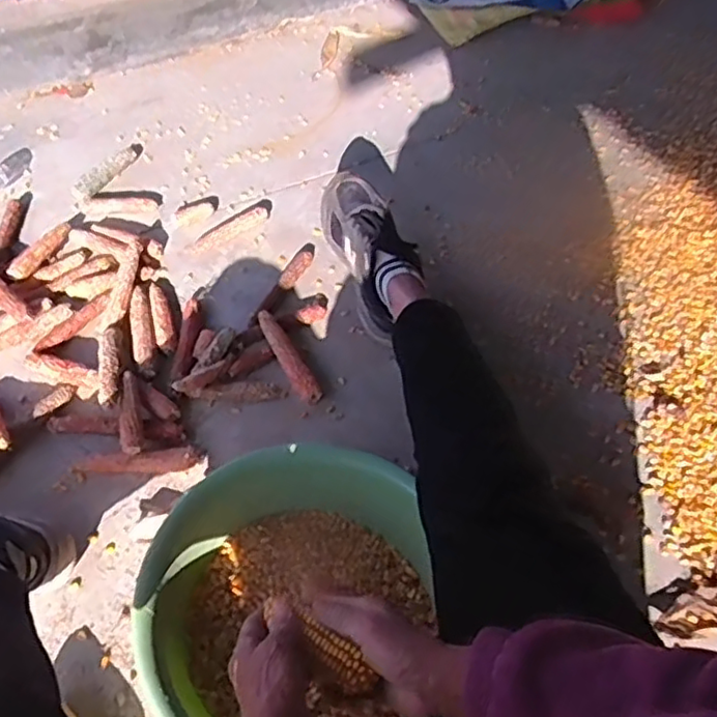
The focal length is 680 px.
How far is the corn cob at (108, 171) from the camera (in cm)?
128.2
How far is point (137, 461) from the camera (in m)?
0.88
